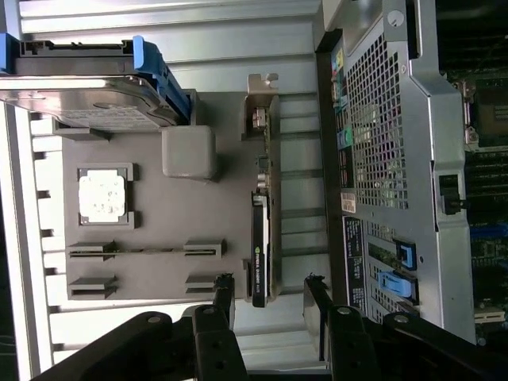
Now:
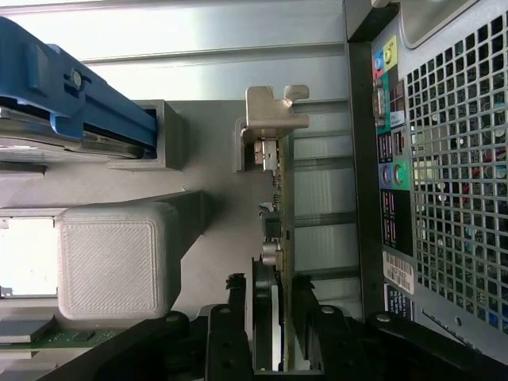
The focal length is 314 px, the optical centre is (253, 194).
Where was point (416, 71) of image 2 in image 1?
[351, 69]
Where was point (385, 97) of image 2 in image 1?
[338, 88]
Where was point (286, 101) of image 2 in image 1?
[267, 81]
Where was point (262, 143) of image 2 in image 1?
[256, 111]
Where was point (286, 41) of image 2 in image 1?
[274, 52]
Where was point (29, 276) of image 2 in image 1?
[100, 209]
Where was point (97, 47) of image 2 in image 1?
hidden
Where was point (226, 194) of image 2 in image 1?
[233, 155]
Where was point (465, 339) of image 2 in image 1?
[375, 223]
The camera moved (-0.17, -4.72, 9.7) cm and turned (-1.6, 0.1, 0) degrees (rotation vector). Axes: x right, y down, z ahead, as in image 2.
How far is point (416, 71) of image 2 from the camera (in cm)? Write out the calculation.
Same point in image 1: (351, 69)
Lens distortion: small
Without the rotation = (351, 69) rotated by (1.6, -0.1, 0) degrees = (352, 59)
Parallax in x = 352 - 416 = -64 px
Pixels from centre = 352 - 253 = 99 px
Depth = (focal length * move right - pixels from centre * move ahead) / parallax = (314 * (-0.17) - 99 * 9.7) / (-64) = (-53.38 - 960.3) / (-64) = -1013.68 / (-64) = 15.8 cm
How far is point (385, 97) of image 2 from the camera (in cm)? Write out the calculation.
Same point in image 1: (338, 88)
Lens distortion: small
Without the rotation = (338, 88) rotated by (1.6, -0.1, 0) degrees = (338, 78)
Parallax in x = 338 - 385 = -47 px
Pixels from centre = 338 - 253 = 85 px
Depth = (focal length * move right - pixels from centre * move ahead) / parallax = (314 * (-0.17) - 85 * 9.7) / (-47) = (-53.38 - 824.5) / (-47) = -877.88 / (-47) = 18.7 cm
